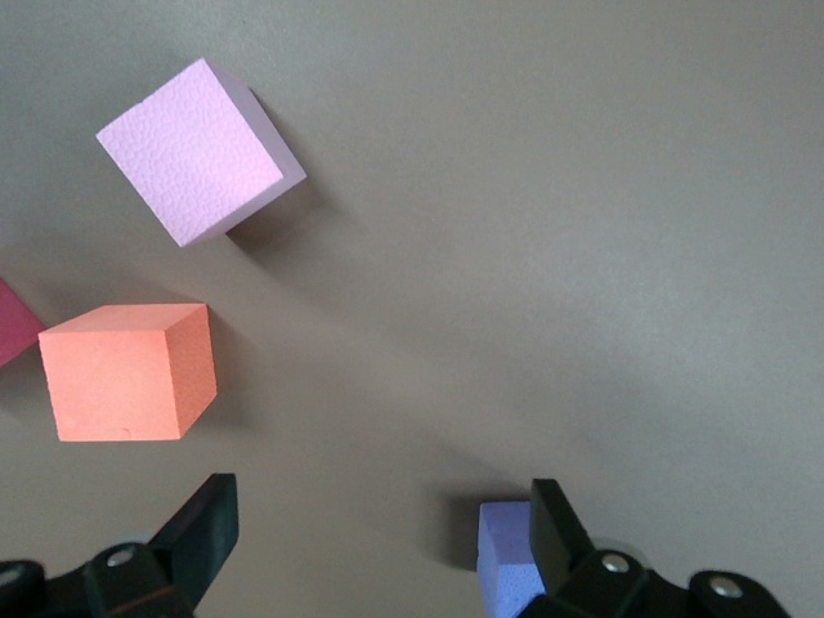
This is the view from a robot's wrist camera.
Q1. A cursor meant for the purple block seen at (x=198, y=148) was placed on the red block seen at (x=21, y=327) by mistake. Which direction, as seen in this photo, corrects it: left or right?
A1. right

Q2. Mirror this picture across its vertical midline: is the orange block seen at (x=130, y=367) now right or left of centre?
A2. right

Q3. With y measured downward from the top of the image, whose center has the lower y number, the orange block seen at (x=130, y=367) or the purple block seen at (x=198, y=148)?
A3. the purple block

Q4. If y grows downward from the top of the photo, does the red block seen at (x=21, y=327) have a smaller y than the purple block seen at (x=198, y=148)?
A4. no

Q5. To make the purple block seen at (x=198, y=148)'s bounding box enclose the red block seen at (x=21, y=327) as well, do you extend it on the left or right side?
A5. left

